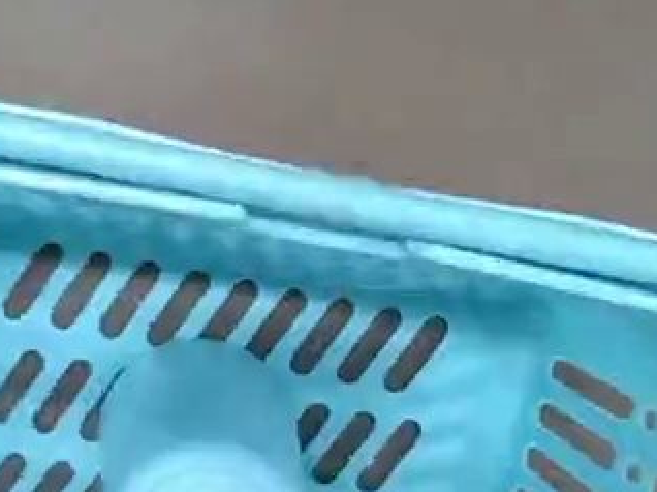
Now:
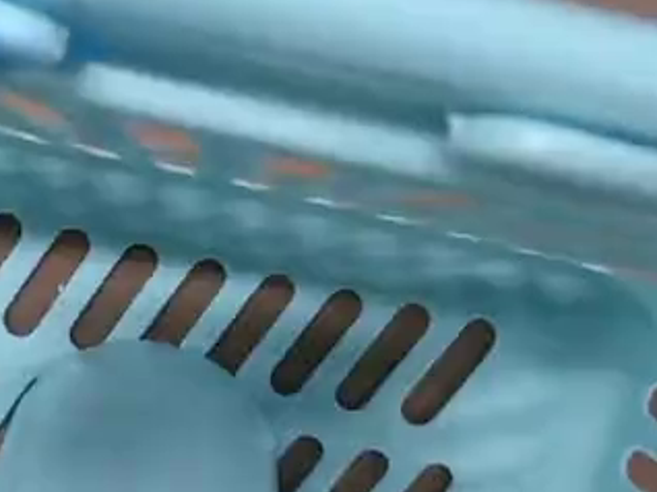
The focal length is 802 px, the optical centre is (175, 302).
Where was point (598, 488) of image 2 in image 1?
[519, 431]
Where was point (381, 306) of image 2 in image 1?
[367, 310]
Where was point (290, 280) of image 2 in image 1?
[303, 293]
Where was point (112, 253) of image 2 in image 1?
[177, 277]
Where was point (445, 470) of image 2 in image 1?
[415, 424]
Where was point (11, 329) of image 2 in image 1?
[104, 334]
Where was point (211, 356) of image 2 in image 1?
[248, 348]
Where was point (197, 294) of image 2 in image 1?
[237, 304]
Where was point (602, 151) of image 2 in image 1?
[464, 264]
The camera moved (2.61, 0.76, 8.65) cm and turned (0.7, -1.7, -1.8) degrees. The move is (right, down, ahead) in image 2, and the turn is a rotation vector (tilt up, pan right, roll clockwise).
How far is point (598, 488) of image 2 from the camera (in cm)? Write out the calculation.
Match in image 1: (519, 431)
Lens distortion: small
Without the rotation = (519, 431) rotated by (-0.7, 1.7, 1.8) degrees = (544, 454)
Parallax in x = 544 − 598 = -54 px
Pixels from centre = 544 − 175 = 369 px
Depth = (focal length × move right − pixels from centre × move ahead) ÷ parallax = (802 × 2.61 − 369 × 8.65) ÷ (-54) = (2093.22 − 3191.85) ÷ (-54) = -1098.63 ÷ (-54) = 20.3 cm
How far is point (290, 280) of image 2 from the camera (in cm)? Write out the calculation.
Match in image 1: (303, 293)
Lens distortion: small
Without the rotation = (303, 293) rotated by (-0.7, 1.7, 1.8) degrees = (328, 307)
Parallax in x = 328 − 290 = 38 px
Pixels from centre = 328 − 175 = 153 px
Depth = (focal length × move right − pixels from centre × move ahead) ÷ parallax = (802 × 2.61 − 153 × 8.65) ÷ 38 = (2093.22 − 1323.45) ÷ 38 = 769.77 ÷ 38 = 20.3 cm
